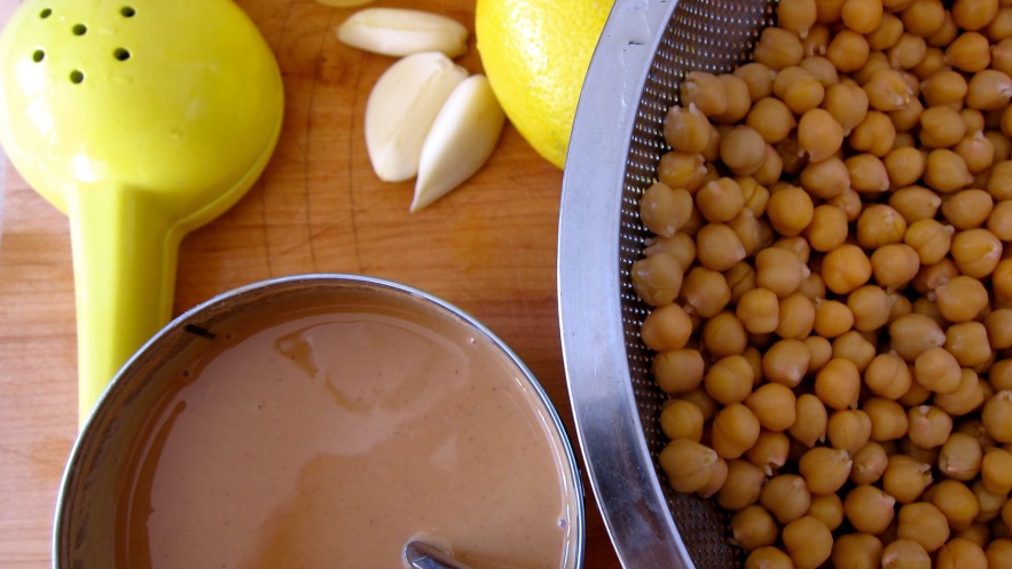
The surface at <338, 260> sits 29.3 cm from the camera.
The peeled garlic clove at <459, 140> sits 28.8 cm from the camera.
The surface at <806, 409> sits 25.9 cm from the camera.
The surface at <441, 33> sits 29.9 cm from the camera.
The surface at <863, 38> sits 27.5 cm from the camera.
